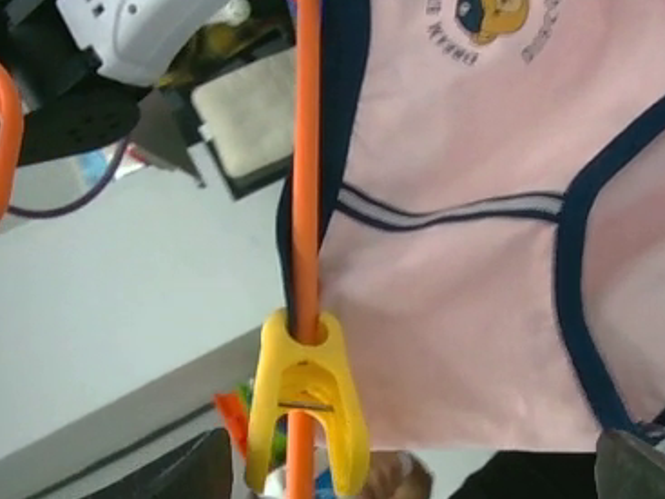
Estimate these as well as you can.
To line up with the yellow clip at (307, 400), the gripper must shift left.
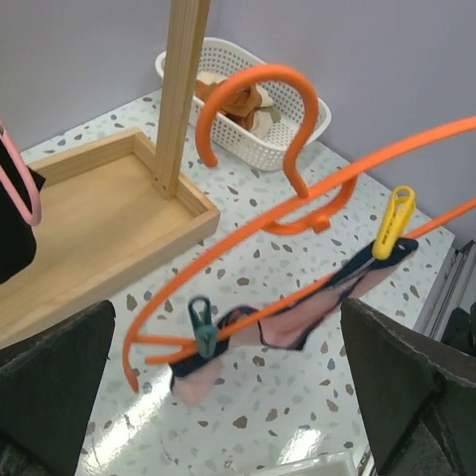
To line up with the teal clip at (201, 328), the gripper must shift left.
